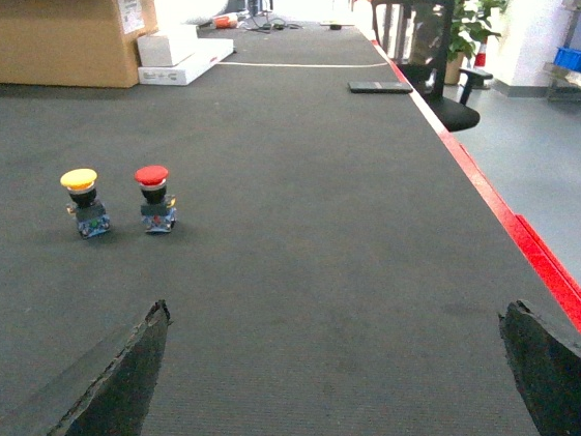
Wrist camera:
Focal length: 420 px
Give a pixel on a red edge strip, and its distance along the optical axis in m.
Answer: (x=551, y=273), 0.464 m
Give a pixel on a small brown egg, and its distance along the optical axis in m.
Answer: Not visible
quick check: pixel (x=490, y=291) or pixel (x=140, y=10) closer to cam?
Answer: Pixel (x=490, y=291)
